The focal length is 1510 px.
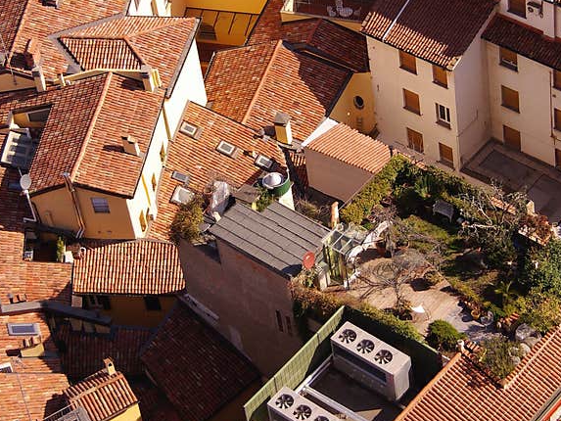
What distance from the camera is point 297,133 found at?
237ft

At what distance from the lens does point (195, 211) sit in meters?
60.3

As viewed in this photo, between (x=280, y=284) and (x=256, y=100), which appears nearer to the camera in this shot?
(x=280, y=284)

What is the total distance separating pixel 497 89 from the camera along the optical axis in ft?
238

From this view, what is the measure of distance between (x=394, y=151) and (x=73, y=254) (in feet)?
49.3

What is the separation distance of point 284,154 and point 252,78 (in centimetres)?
535

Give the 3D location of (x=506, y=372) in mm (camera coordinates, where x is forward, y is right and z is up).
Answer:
(53402, 7944, -5692)

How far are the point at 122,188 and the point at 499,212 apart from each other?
56.3 ft

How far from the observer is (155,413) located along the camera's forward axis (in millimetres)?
63252

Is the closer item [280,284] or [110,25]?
[280,284]

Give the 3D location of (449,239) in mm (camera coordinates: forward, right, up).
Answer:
(57705, 6439, -1097)

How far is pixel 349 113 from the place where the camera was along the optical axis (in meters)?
75.9

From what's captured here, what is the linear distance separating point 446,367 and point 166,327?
617 inches

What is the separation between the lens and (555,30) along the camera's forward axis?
68655 mm

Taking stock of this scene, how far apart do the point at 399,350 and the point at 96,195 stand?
1761 cm

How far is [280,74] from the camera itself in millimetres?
74374

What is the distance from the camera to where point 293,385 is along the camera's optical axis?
54.6 m

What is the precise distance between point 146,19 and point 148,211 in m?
10.4

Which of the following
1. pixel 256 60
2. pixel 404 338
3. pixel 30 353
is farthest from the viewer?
pixel 256 60

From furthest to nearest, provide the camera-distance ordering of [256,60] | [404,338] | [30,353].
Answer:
[256,60], [30,353], [404,338]

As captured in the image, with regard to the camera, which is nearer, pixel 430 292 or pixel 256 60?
pixel 430 292

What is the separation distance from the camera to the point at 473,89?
72011 millimetres

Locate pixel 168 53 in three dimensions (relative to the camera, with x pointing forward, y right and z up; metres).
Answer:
(70.54, -5.21, 7.33)
